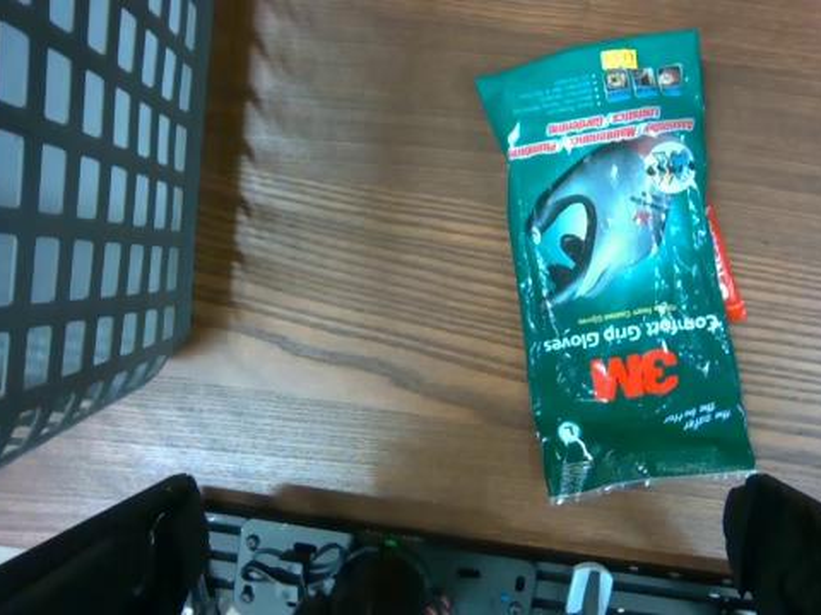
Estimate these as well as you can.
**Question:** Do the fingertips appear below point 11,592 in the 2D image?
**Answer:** No.

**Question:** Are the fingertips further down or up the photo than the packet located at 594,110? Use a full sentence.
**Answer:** In the photo, the fingertips appear further down.

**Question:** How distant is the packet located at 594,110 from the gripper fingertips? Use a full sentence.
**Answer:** The distance from the fingertips to the packet located at 594,110 is 0.299 m.

